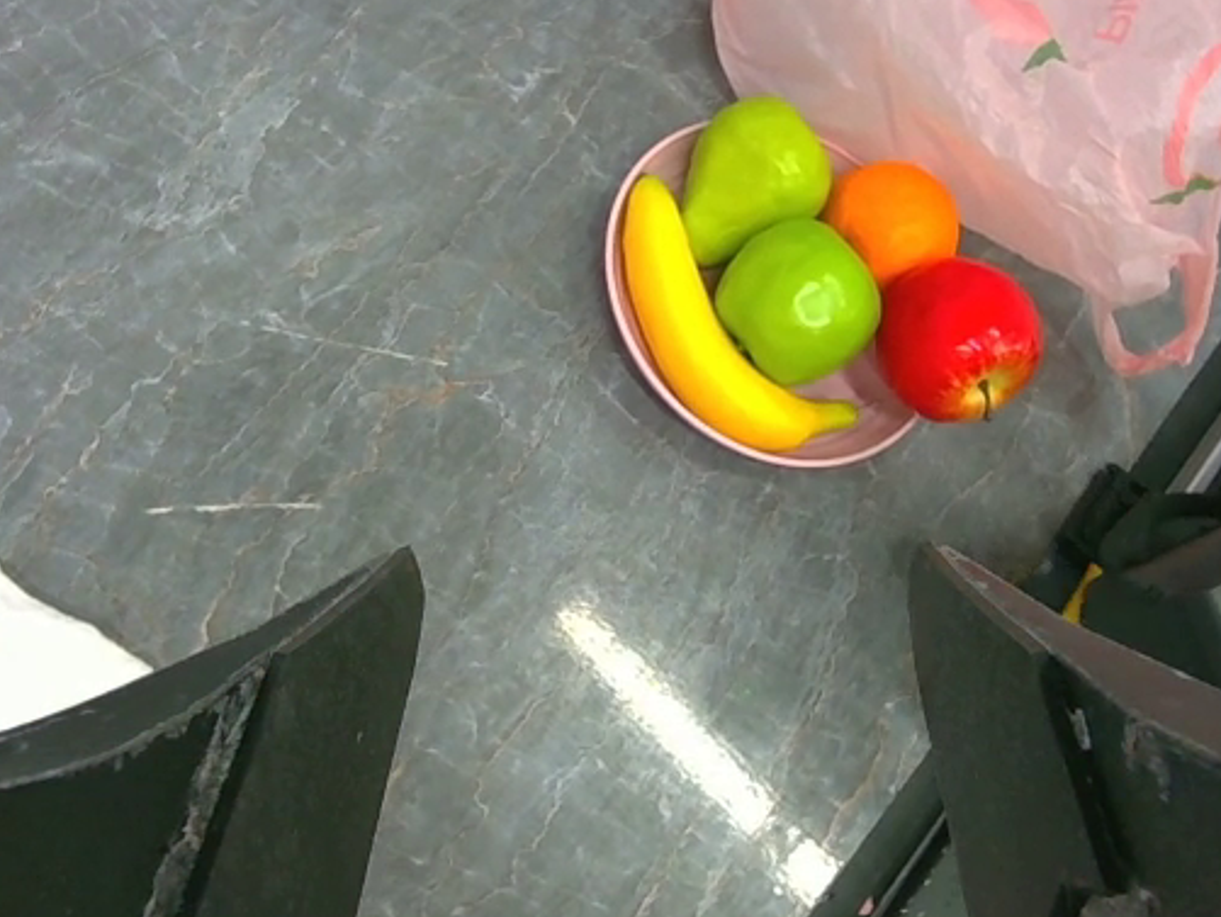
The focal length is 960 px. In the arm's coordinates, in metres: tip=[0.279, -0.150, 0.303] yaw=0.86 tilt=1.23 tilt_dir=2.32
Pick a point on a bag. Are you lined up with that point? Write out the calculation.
Bag: at (1025, 35)
Spot straight below the gripper: (467, 705)
Gap right in the image ≈ 0.232 m
Gap up in the image ≈ 0.311 m
Image right, in the arm's axes = (cos(yaw), sin(yaw)) = (cos(0.86), sin(0.86)) = (0.652, 0.758)
Image up, in the arm's axes = (-sin(yaw), cos(yaw)) = (-0.758, 0.652)
Move = gap right × image right + gap up × image up = 0.232 × (0.652, 0.758) + 0.311 × (-0.758, 0.652) = (-0.084, 0.379) m
New position = tip + move = (0.279, -0.150) + (-0.084, 0.379) = (0.195, 0.229) m
Length of the move = √((-0.084)² + 0.379²) = 0.388 m
Lined up (within 0.02 m)? 0.388 ≥ 0.02, so no
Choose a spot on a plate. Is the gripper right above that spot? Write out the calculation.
Plate: at (623, 312)
Spot straight below the gripper: (467, 705)
Gap right in the image ≈ 0.060 m
Gap up in the image ≈ 0.185 m
Image right, in the arm's axes = (cos(yaw), sin(yaw)) = (cos(0.86), sin(0.86)) = (0.652, 0.758)
Image up, in the arm's axes = (-sin(yaw), cos(yaw)) = (-0.758, 0.652)
Move = gap right × image right + gap up × image up = 0.060 × (0.652, 0.758) + 0.185 × (-0.758, 0.652) = (-0.101, 0.166) m
New position = tip + move = (0.279, -0.150) + (-0.101, 0.166) = (0.178, 0.016) m
Length of the move = √((-0.101)² + 0.166²) = 0.194 m
Lined up (within 0.02 m)? 0.194 ≥ 0.02, so no
